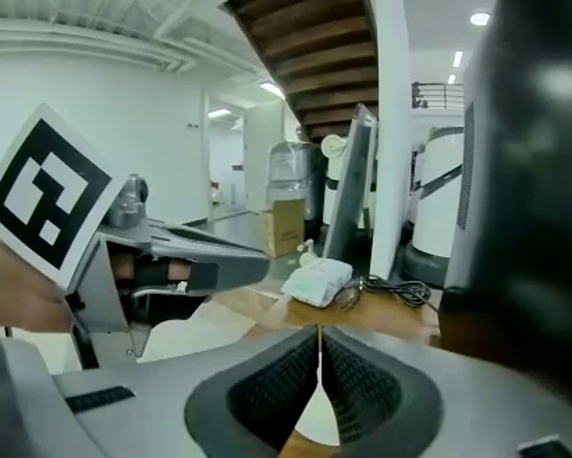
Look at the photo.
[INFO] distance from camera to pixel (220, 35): 2.53 m.
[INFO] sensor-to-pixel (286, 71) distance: 2.62 m.
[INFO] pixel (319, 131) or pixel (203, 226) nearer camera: Pixel (319, 131).
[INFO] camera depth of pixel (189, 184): 4.02 m.
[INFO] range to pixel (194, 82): 3.47 m.
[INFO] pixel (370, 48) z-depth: 1.92 m.
